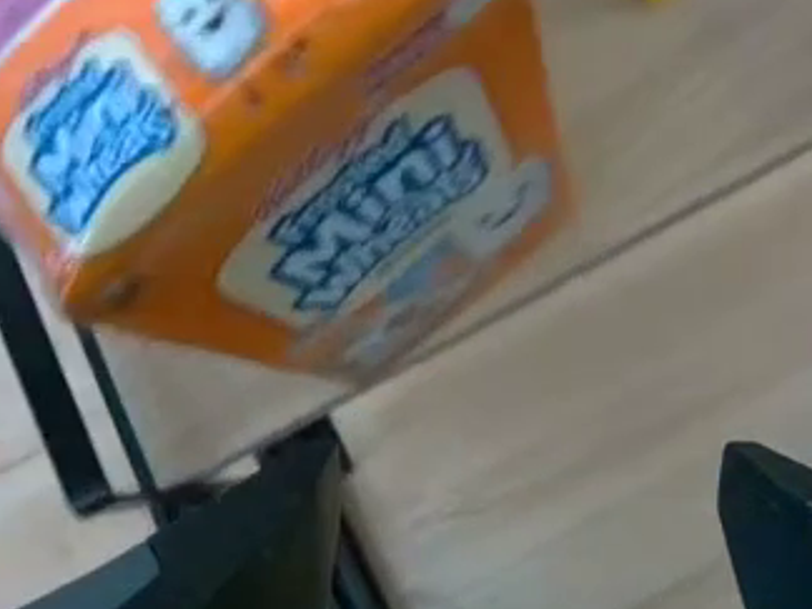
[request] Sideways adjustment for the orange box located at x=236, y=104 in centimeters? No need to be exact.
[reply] left 4
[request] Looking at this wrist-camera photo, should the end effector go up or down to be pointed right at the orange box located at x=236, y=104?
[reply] up
